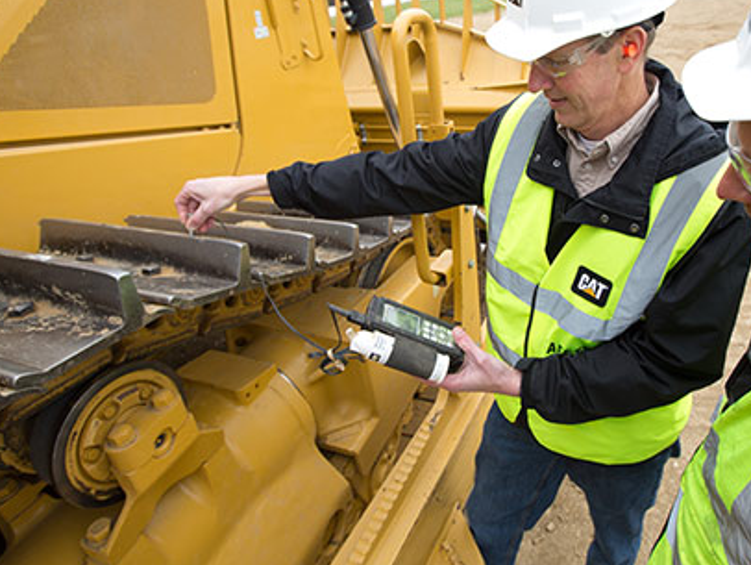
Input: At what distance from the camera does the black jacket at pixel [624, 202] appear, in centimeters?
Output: 81.2 cm, roughly.
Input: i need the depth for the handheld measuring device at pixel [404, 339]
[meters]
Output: Maybe 0.872 m.
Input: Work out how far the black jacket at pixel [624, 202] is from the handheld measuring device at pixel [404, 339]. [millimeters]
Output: My estimate is 347 mm.
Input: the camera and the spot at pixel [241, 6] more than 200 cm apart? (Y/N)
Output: N.
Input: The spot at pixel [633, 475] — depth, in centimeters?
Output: Its depth is about 103.8 cm.
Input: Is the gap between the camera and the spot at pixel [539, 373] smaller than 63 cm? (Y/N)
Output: N.
